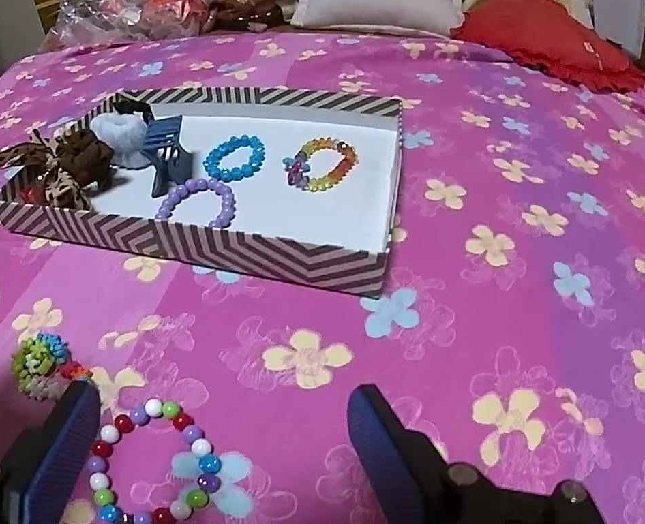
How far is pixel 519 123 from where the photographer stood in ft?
1.475

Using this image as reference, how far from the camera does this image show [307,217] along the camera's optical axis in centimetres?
30.9

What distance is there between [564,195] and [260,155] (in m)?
0.288

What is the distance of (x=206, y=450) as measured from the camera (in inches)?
6.93

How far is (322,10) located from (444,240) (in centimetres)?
81.4

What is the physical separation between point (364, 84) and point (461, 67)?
203mm

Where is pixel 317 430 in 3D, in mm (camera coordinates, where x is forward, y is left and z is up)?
(193, 0, -82)

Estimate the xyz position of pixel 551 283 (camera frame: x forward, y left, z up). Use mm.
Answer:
(267, -166, -13)

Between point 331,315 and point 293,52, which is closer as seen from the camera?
point 331,315

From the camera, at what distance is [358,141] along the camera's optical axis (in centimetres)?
39.0

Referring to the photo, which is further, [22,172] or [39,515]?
[22,172]

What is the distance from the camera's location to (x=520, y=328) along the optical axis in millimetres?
240

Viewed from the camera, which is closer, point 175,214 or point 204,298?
point 204,298

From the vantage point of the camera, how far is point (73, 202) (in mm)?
273

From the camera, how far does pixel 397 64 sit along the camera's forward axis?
0.561 metres

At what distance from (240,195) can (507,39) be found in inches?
26.34

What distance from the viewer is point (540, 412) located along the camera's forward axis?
198 mm

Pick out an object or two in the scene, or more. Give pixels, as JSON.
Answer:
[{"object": "round-bead bracelet", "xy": [148, 465]}]
